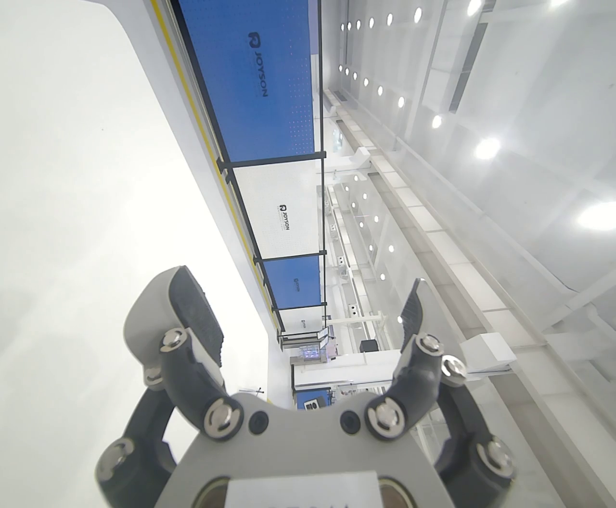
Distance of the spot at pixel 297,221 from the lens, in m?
2.550 m

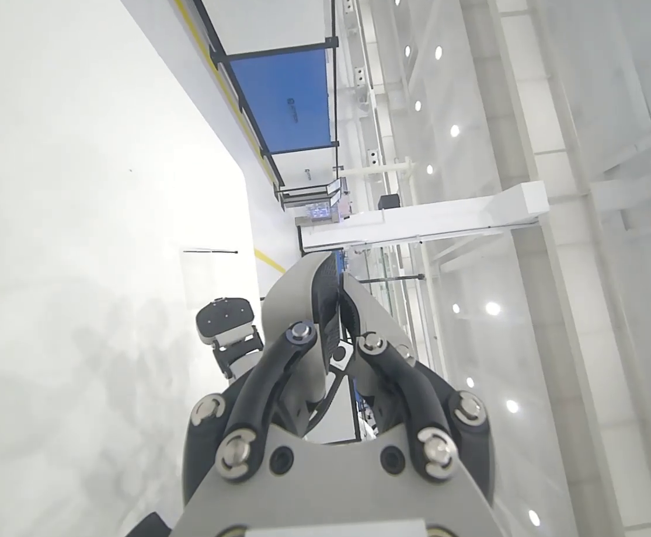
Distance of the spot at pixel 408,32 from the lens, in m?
4.330 m

